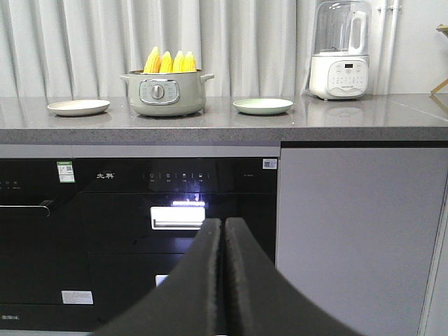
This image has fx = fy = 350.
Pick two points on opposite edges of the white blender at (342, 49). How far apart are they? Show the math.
Physical size: about 21.5 cm
Edges: (314, 48), (367, 50)
Size in pixels = sqrt((367 - 314)^2 + (50 - 48)^2) = 53 px
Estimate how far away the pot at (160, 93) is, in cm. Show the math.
Physical size: about 23.8 cm
Edges: (128, 93), (204, 93)
Size in pixels = 204 - 128 = 76 px
Depth = focal length * physical size / size in pixels = 350 * 23.8 / 76 = 109.6 cm
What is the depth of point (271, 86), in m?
1.544
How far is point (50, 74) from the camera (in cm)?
157.3
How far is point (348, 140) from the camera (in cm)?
94.1
